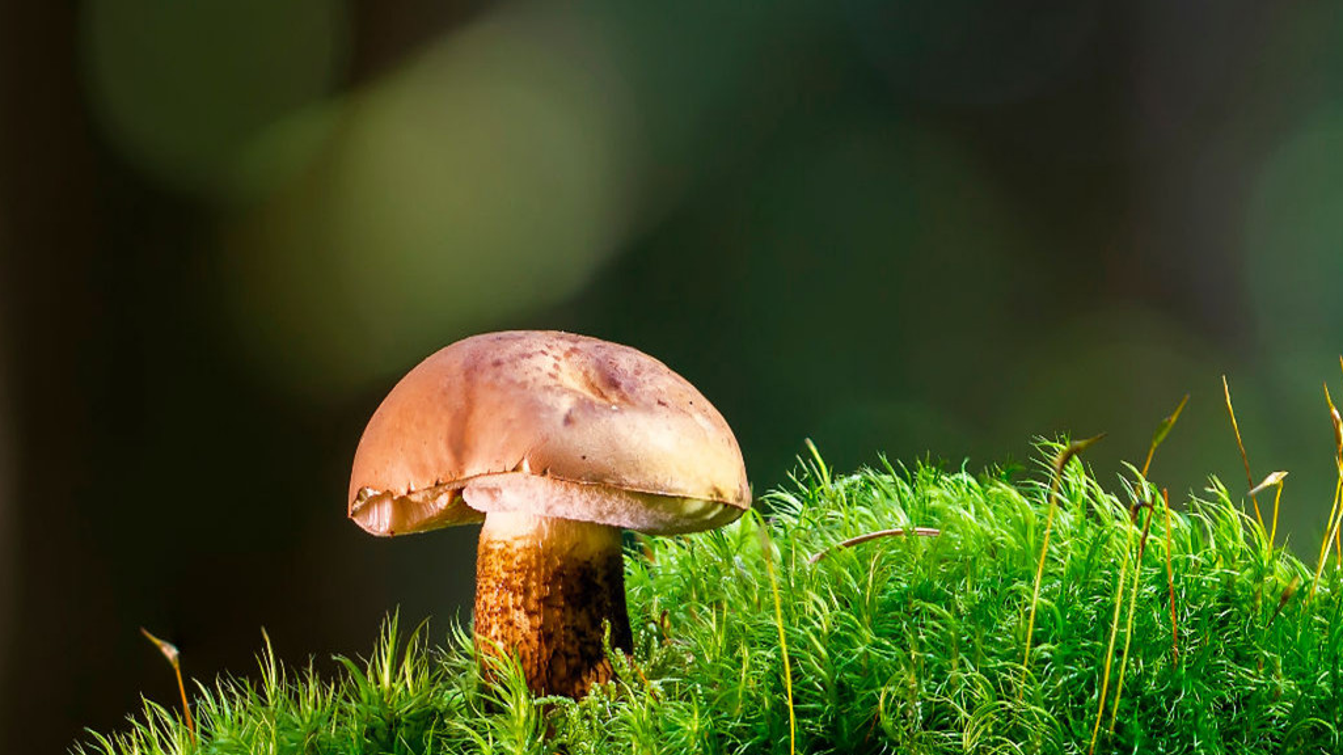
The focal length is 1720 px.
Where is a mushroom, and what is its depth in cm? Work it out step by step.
Position in the image: (545, 483)
Edges: (367, 429), (731, 521)
Span in pixels = sqrt((731 - 367)**2 + (521 - 429)**2) = 375 px
Real span ~ 4.6 cm
Distance from the camera = focal length * real span / span in pixels = 1720 * 4.6 / 375 = 21.1 cm
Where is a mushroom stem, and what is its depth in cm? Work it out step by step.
Position in the image: (550, 599)
Edges: (522, 514), (581, 696)
Span in pixels = sqrt((581 - 522)**2 + (696 - 514)**2) = 191 px
Real span ~ 2.5 cm
Distance from the camera = focal length * real span / span in pixels = 1720 * 2.5 / 191 = 22.5 cm
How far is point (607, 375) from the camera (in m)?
0.210
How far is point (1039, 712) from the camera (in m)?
0.194
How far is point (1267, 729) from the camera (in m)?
0.197
